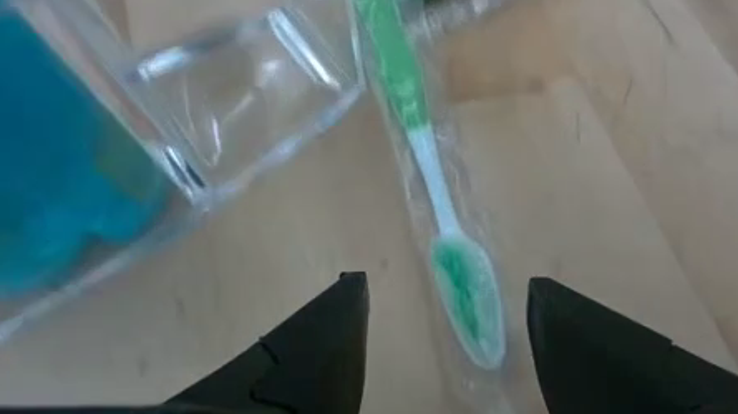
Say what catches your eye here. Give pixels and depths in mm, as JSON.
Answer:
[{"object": "cup", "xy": [63, 149], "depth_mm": 115}]

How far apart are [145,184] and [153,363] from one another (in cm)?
4.5

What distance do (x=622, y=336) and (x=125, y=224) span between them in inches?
4.74

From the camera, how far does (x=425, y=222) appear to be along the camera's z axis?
0.144 metres

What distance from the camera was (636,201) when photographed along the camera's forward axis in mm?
140

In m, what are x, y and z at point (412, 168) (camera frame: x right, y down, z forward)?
(0.012, -0.011, 0.152)

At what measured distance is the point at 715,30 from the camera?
0.527 ft

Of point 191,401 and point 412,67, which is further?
point 412,67

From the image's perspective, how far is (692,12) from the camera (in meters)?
0.165

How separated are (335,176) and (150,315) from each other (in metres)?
0.061

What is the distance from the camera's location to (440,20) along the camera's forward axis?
17.3 cm

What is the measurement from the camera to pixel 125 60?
17.9 cm

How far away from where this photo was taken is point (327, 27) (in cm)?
17.6

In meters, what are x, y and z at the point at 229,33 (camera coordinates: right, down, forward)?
(-0.046, -0.057, 0.180)

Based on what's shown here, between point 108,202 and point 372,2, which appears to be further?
point 372,2

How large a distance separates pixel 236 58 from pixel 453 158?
7.8 cm

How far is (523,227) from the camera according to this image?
0.461ft

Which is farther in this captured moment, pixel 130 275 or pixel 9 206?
pixel 130 275
